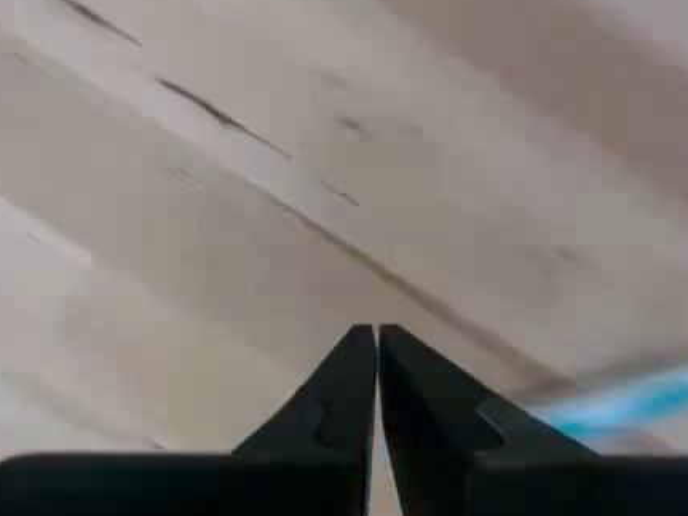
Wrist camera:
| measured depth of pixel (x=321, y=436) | 6.1cm |
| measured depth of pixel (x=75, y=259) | 15.2cm |
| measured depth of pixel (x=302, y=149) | 14.7cm |
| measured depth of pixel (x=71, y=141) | 14.6cm |
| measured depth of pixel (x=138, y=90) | 14.3cm |
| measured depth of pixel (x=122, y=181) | 14.8cm |
